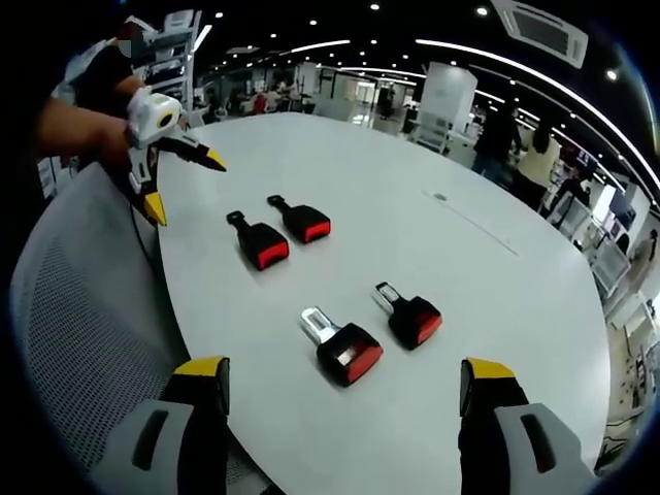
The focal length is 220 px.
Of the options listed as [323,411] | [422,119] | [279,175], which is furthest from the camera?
[422,119]

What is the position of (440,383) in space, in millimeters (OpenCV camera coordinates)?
(116, 143, 195)

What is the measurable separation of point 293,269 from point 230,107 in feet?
18.36

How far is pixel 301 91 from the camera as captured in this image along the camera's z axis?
14.374 ft

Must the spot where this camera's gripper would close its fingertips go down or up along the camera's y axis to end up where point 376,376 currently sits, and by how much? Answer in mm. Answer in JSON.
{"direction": "down", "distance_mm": 64}

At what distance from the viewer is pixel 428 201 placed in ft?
1.67

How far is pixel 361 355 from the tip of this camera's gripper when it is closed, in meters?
0.07

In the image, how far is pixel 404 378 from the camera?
199 millimetres

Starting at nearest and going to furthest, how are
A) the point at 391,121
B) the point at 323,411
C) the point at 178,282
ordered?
the point at 323,411, the point at 178,282, the point at 391,121

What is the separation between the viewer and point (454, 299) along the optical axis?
0.29 m

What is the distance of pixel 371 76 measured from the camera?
451.8 cm

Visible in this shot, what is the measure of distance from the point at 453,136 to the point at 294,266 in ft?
10.66

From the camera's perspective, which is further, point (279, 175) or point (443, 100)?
point (443, 100)

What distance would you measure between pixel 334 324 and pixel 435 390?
140 millimetres

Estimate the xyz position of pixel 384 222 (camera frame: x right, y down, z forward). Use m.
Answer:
(0.090, -0.063, 0.406)

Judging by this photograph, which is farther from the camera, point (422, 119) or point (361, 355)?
point (422, 119)

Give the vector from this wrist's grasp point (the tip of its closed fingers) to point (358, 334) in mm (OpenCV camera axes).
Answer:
(17, 15, 76)

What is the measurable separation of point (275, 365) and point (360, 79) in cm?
627.9

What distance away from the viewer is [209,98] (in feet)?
11.67

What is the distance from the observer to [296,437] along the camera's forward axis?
14.4 centimetres

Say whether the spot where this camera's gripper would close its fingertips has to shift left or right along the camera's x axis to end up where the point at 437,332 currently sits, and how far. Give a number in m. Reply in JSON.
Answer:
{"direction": "right", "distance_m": 0.123}

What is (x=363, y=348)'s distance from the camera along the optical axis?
0.19 metres

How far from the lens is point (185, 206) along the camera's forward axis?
0.38m

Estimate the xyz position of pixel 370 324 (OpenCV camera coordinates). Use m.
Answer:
(0.040, 0.081, 0.245)

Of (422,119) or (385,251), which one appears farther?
(422,119)

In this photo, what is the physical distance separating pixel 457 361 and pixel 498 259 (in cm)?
28.4

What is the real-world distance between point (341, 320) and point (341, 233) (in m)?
0.16
